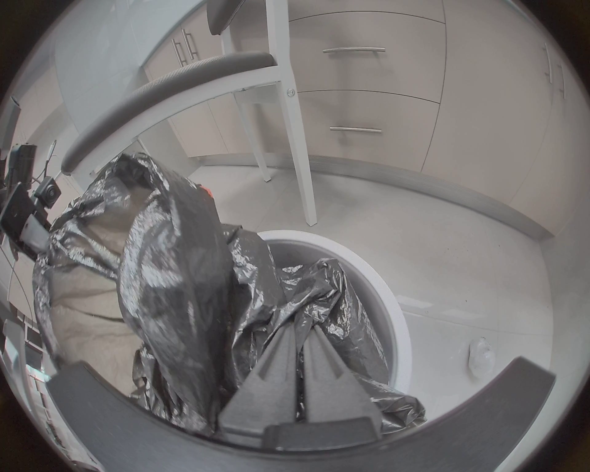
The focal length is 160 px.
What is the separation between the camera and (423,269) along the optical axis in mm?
343

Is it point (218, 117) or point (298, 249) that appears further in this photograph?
point (218, 117)

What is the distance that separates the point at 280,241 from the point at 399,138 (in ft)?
1.55

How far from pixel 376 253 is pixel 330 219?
0.17 m

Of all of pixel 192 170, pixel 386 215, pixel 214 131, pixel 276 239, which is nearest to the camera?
pixel 276 239

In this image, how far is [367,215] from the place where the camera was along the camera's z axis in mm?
478

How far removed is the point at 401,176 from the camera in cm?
49.8

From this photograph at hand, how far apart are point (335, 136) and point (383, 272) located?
0.43 metres

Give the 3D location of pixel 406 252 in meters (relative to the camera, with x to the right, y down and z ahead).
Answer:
(0.305, 0.045, 0.381)

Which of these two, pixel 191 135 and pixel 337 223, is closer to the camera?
pixel 337 223

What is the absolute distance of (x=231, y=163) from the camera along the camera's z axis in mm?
838

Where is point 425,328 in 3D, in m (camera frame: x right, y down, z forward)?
(0.293, 0.208, 0.262)

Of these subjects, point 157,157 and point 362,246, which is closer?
point 362,246

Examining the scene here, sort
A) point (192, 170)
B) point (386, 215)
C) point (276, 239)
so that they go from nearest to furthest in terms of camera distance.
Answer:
point (276, 239), point (386, 215), point (192, 170)

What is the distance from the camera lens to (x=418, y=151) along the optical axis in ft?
1.19

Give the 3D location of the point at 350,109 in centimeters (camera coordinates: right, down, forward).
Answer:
(15.9, -36.2, 36.7)

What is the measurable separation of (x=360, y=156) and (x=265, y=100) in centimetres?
34.4

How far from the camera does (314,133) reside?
0.47 meters

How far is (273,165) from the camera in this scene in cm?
73.6

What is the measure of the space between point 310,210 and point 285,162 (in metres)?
0.38

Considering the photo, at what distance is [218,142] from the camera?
669 millimetres

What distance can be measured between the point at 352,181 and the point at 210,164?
880 mm

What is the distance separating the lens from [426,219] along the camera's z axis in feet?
1.41
